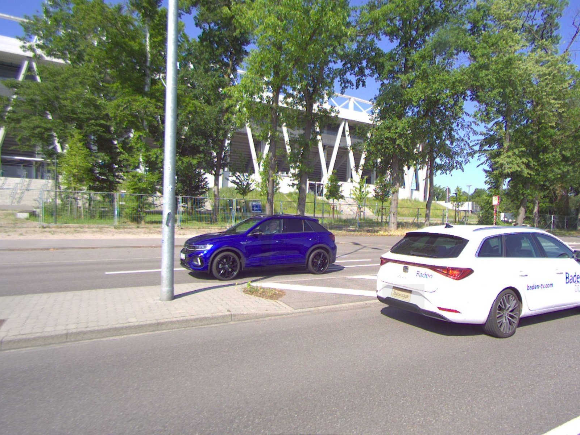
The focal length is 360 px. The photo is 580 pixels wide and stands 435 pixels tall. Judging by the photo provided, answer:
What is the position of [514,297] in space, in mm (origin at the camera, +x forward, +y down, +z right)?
(4654, 1037, 3025)

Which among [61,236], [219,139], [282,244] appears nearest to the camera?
[282,244]

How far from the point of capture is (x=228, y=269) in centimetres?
964

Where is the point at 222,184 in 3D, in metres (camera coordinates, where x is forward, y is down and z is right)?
(68.56, -5.96, -12.75)

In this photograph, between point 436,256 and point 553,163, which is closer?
point 436,256

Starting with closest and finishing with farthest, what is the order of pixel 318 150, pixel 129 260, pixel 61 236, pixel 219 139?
1. pixel 129 260
2. pixel 61 236
3. pixel 219 139
4. pixel 318 150

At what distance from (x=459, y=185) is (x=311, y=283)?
175 ft

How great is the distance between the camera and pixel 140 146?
24.9 meters

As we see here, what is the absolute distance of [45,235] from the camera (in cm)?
1584

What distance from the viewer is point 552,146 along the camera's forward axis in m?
29.4

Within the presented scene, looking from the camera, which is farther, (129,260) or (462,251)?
(129,260)

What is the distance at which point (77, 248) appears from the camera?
44.6 feet

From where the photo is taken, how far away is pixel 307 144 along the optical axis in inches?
927

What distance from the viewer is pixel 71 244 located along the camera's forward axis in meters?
13.9

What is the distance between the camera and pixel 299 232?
9505 millimetres

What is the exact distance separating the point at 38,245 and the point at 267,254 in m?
9.62

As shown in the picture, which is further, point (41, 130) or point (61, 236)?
point (41, 130)

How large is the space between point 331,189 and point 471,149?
14.7m

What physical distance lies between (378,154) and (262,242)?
60.9ft

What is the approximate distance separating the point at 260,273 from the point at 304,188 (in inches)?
597

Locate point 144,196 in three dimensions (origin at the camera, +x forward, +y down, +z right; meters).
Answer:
(25.17, -1.39, -10.00)

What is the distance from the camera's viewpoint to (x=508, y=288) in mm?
4602

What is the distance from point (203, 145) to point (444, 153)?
18.5 meters
